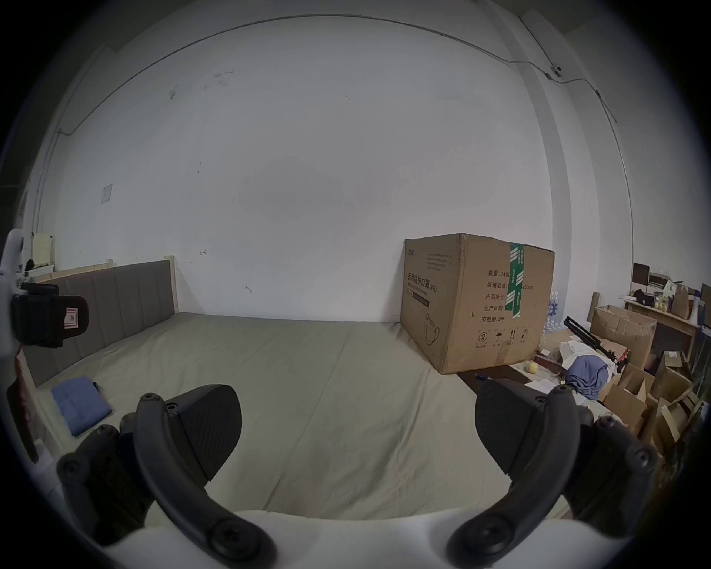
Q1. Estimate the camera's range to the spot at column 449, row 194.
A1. ~46.0 inches

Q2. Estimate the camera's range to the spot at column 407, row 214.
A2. ~46.3 inches

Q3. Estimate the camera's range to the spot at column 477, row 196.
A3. ~46.4 inches

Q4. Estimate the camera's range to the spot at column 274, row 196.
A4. ~43.0 inches

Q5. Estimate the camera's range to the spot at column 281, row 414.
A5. ~17.5 inches

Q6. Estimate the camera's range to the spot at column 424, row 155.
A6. ~44.0 inches

